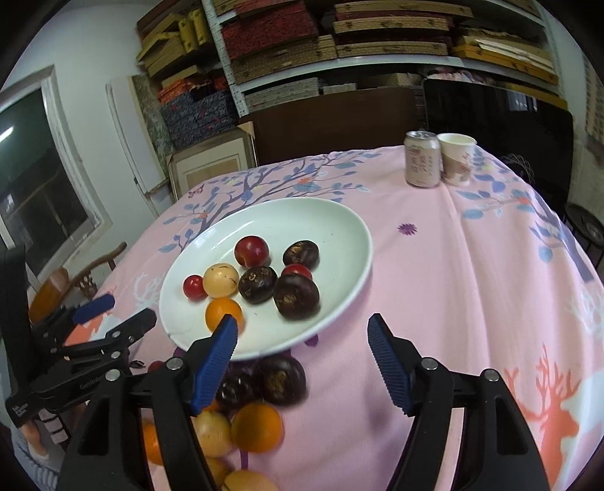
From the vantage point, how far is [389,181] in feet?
1.280

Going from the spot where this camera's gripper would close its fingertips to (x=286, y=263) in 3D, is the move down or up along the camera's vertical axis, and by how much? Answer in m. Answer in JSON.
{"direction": "up", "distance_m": 0.031}

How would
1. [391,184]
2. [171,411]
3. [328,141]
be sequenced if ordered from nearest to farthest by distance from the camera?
[171,411]
[391,184]
[328,141]

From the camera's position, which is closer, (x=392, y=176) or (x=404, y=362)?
(x=404, y=362)

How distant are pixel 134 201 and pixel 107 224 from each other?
0.244 meters

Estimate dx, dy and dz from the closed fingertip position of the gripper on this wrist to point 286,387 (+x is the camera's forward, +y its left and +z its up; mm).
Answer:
(17, 13, -55)

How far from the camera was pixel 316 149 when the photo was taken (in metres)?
1.056

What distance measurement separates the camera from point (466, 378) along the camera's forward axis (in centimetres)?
6.7

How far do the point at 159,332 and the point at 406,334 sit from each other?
283 millimetres

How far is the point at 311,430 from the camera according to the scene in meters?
0.139

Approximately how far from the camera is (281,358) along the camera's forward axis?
0.157m

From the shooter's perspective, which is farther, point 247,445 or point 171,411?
point 247,445

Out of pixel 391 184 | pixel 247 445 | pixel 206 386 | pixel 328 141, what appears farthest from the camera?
pixel 328 141

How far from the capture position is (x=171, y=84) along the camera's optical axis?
1.008 metres

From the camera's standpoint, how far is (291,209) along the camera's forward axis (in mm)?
338

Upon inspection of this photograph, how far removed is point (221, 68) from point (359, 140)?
118.9 cm

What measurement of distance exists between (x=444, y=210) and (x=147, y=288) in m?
0.476

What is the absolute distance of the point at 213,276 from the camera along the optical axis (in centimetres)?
24.2

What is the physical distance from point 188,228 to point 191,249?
0.516 feet

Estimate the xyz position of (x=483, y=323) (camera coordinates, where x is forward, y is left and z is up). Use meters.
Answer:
(0.154, -0.159, -0.057)

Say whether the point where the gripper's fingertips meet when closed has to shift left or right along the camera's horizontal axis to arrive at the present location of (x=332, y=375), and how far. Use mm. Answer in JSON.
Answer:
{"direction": "right", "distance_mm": 22}

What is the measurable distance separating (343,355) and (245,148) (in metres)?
1.174

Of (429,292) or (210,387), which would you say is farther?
(429,292)

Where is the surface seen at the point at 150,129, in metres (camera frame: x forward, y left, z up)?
(1.098, 1.002, 0.839)

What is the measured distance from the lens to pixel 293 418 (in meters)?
0.149

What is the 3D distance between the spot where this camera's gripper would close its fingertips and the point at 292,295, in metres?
0.067

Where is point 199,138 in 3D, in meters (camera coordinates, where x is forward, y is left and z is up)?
(1.239, 0.667, 0.771)
